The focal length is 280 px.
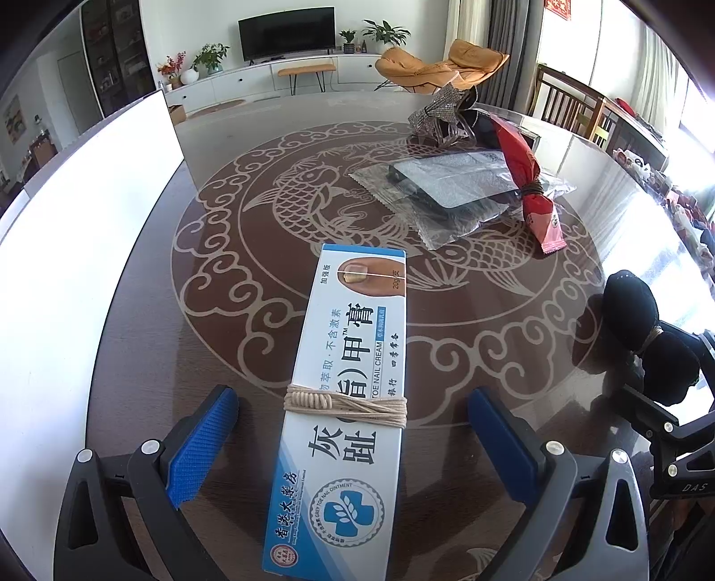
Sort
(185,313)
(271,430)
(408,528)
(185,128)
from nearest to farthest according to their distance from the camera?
1. (408,528)
2. (271,430)
3. (185,313)
4. (185,128)

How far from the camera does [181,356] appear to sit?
129mm

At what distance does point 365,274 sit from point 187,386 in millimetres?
105

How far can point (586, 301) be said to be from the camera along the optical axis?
0.14m

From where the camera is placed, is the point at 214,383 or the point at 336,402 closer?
the point at 336,402

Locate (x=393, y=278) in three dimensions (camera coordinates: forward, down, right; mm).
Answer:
(116, -13, 19)

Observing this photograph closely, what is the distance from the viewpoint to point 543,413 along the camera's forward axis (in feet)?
0.35

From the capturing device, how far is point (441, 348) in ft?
0.43

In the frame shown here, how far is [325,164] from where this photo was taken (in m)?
0.23

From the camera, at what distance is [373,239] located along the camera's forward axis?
170 millimetres

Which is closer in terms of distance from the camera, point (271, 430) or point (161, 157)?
point (271, 430)

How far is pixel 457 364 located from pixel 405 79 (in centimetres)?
189.8

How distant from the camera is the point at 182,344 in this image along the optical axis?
133 millimetres

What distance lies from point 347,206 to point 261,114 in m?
0.30

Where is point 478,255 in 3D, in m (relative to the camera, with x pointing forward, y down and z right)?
(0.164, -0.036, 0.084)

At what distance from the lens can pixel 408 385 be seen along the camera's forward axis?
12.1 cm

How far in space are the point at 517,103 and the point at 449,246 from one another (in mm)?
2711
